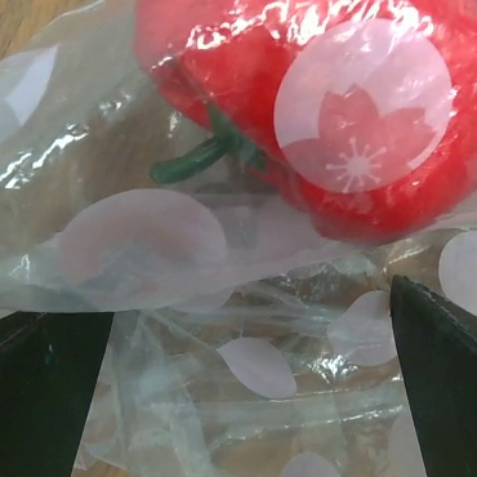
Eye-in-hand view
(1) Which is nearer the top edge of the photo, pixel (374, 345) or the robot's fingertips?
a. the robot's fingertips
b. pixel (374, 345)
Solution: a. the robot's fingertips
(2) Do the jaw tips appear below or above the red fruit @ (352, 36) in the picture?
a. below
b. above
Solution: a. below
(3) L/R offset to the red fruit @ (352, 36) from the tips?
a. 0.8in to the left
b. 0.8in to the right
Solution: b. 0.8in to the right
